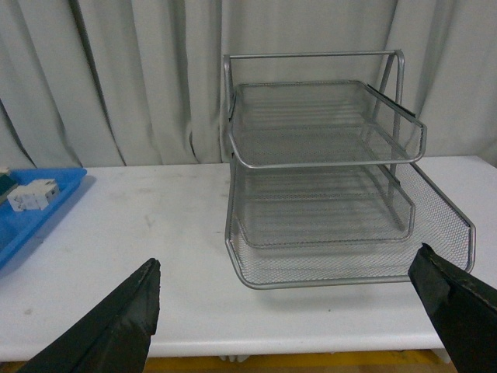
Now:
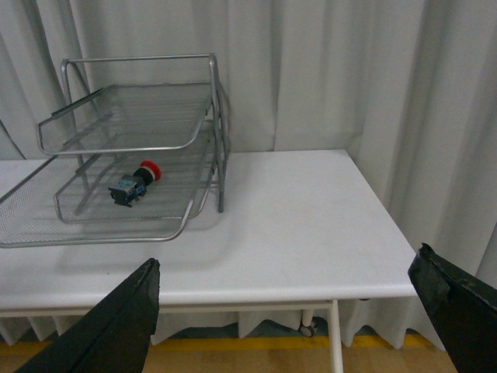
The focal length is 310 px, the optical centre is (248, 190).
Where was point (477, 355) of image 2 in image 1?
on the gripper
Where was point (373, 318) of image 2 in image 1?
hidden
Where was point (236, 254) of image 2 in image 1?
hidden
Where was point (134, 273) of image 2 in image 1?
on the gripper
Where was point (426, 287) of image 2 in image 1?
on the gripper
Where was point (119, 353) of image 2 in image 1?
on the gripper
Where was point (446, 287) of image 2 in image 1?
on the gripper
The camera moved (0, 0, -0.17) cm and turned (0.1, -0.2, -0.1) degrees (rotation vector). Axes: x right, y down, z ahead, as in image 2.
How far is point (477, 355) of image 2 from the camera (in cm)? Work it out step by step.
Match in image 1: it moves with the camera, so can't triangulate
Depth by eye ≈ 7.6 cm
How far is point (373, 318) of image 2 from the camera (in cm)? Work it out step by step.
Match in image 1: hidden, so can't triangulate
Depth by eye ≈ 101.2 cm
